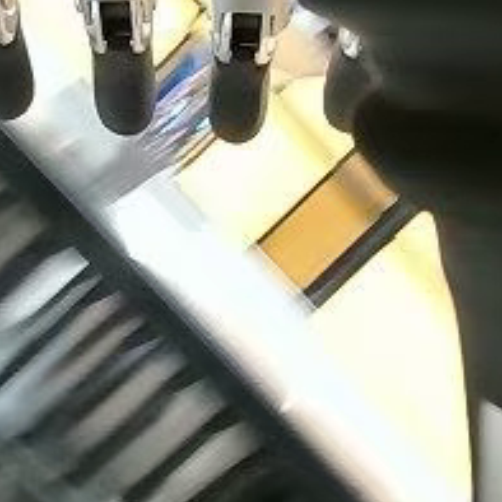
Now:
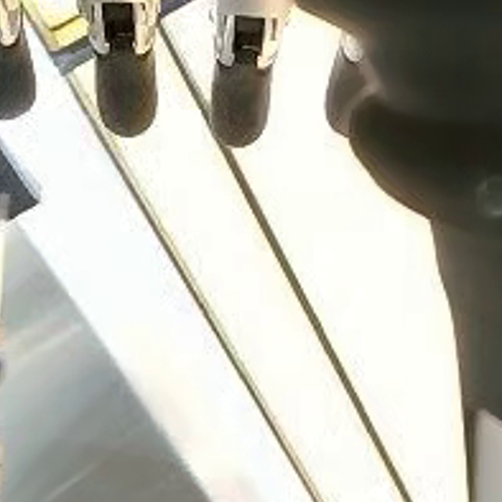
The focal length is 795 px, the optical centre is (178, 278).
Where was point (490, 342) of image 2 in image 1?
on the gripper
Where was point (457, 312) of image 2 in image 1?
on the gripper
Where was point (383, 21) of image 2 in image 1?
on the gripper
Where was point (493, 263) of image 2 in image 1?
on the gripper
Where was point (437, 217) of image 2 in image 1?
on the gripper
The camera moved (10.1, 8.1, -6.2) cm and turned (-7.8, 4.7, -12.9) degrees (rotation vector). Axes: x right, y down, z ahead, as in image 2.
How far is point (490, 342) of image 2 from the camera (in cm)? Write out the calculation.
Match in image 1: it moves with the camera, so can't triangulate
Depth ≈ 6.7 cm
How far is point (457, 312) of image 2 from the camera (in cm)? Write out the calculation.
Match in image 1: it moves with the camera, so can't triangulate
Depth ≈ 7.0 cm
